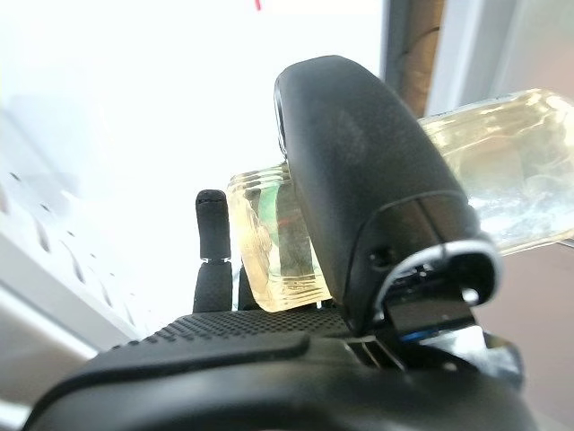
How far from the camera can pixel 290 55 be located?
1.067ft

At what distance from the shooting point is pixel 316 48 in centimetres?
31.4

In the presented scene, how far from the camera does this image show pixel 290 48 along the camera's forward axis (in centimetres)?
32.1

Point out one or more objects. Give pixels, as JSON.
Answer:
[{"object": "bottle", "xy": [269, 243]}]
